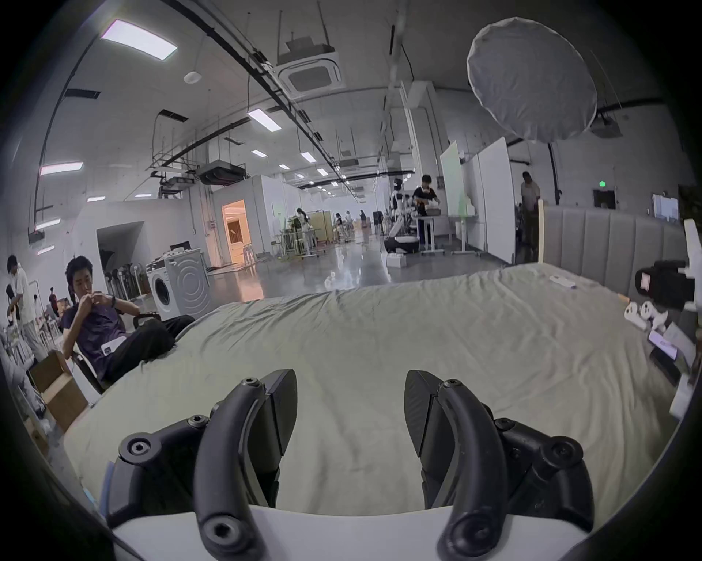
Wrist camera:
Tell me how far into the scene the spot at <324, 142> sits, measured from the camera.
6.75 metres
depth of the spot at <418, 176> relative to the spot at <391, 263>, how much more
2.08 metres
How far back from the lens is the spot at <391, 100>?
4.61 metres
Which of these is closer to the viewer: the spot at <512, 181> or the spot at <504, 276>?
The spot at <504, 276>
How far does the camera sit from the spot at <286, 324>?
0.72 metres
